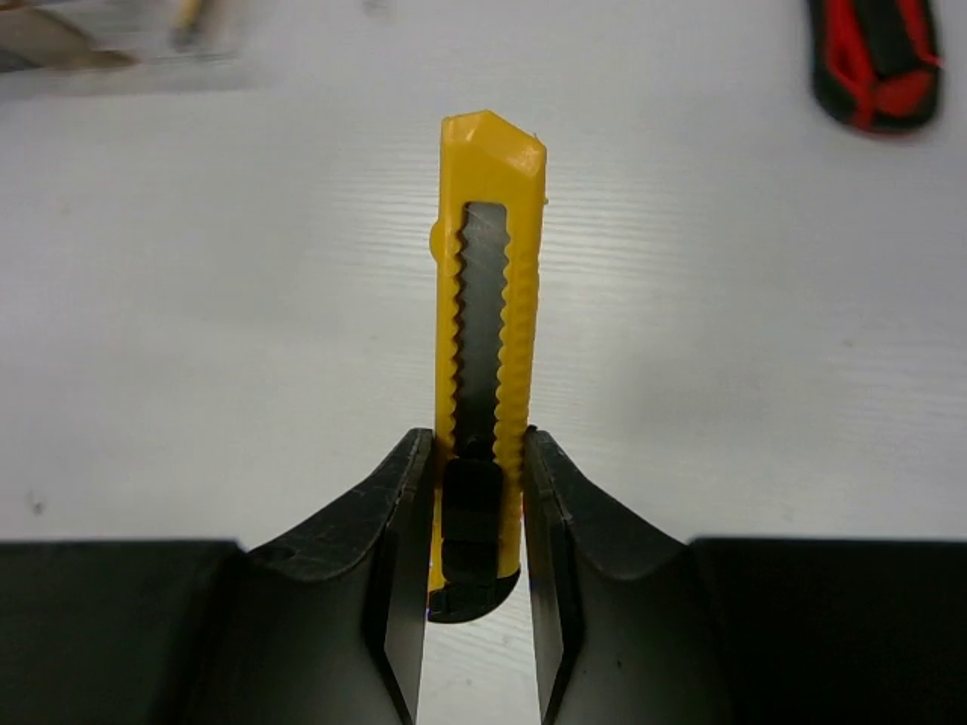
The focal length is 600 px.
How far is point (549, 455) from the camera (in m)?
0.120
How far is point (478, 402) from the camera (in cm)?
13.5
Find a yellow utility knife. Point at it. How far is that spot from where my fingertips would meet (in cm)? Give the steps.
Where the fingertips would meet: pixel (478, 443), depth ≈ 14.9 cm
Yellow utility knife: pixel (485, 237), depth ≈ 12.3 cm
Ahead = object depth − fingertip depth = 12.3 − 14.9 = -2.6 cm
Right of the fingertips ≈ 0.2 cm
Down from the fingertips ≈ -4.6 cm
Total distance = √(ahead² + right² + down²) = √((-2.6)² + 0.2² + (-4.6)²) = 5.3 cm
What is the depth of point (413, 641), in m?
0.102
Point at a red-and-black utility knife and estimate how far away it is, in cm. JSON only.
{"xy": [878, 64], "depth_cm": 20.4}
